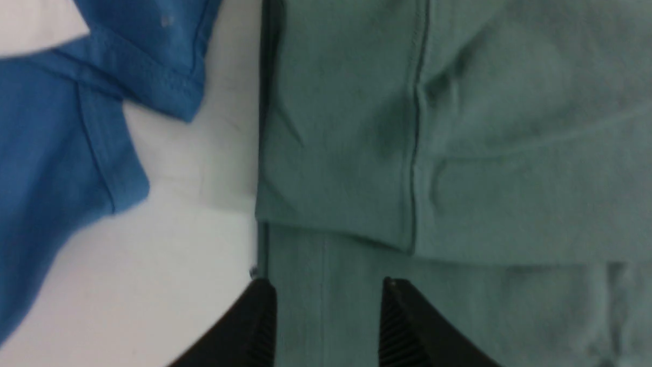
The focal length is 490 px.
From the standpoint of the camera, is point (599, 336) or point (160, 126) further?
point (599, 336)

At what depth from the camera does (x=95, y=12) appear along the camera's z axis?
0.499 feet

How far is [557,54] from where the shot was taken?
0.630ft

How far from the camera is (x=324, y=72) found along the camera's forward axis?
0.18 m

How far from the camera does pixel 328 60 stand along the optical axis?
6.89 inches

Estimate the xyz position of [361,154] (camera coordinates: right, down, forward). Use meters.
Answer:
(0.013, -0.011, 0.179)

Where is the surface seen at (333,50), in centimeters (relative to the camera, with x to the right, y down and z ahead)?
(0.3, -4.7, 17.5)

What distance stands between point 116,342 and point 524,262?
0.15 meters

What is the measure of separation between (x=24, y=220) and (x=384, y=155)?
0.388 ft

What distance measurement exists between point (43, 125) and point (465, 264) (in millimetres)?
151

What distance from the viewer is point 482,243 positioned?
0.18 m

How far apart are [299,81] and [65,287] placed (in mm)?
106

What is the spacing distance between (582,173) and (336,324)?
0.365 feet

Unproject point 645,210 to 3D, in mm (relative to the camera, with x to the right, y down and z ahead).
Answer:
(127, 11, 195)

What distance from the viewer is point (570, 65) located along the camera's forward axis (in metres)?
0.19

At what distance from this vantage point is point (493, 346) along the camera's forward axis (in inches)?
7.24

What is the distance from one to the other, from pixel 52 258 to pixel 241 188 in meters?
0.06

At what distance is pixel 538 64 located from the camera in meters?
0.19

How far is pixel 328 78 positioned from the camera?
6.92 inches

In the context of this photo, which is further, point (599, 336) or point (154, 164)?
point (599, 336)

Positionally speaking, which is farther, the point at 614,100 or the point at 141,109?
the point at 614,100
